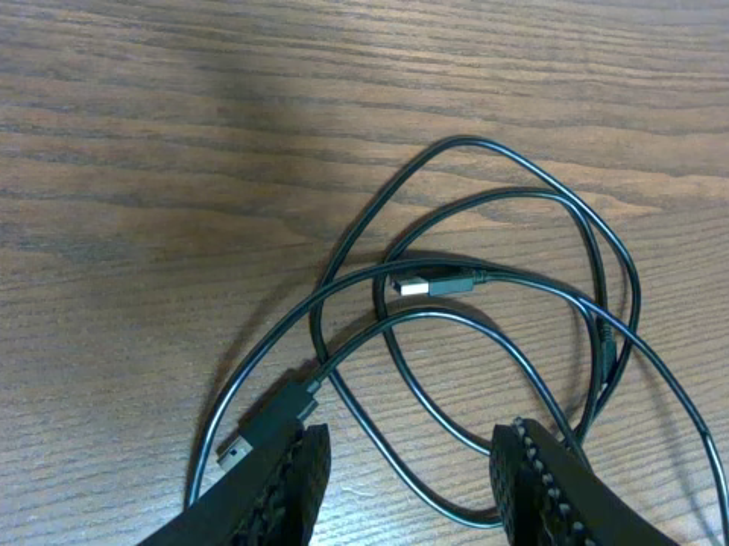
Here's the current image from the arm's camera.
Can you estimate how far pixel x=114, y=281 is from pixel x=726, y=64? In mm, please. Just the number. 378
Tell which is farther away: pixel x=606, y=399 or pixel x=114, y=281. pixel x=606, y=399
Estimate the distance from the camera to pixel x=580, y=67. In mm, please. Just the number. 267
Which of pixel x=726, y=64 or pixel x=309, y=360 is the shorter distance from the camera? pixel x=309, y=360
Give me the range from the camera to pixel x=234, y=448. In mm, please. Just the number. 183
the depth at pixel x=312, y=288? In mm, please. Just the number. 206
